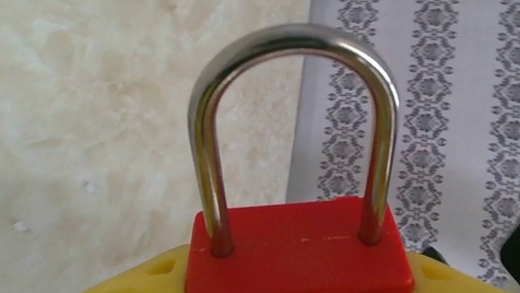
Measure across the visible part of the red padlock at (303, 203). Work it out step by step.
Physical size: about 3.1 cm
Edges: (202, 203), (386, 203)
Size in pixels = 386 - 202 = 184 px
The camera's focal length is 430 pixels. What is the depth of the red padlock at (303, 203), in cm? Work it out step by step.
Distance = focal length * physical size / size in pixels = 430 * 3.1 / 184 = 7.2 cm
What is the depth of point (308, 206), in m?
0.09
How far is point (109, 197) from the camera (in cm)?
29.4
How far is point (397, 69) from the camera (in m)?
0.73
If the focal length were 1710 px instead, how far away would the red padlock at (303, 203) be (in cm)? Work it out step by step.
Distance = focal length * physical size / size in pixels = 1710 * 3.1 / 184 = 28.8 cm
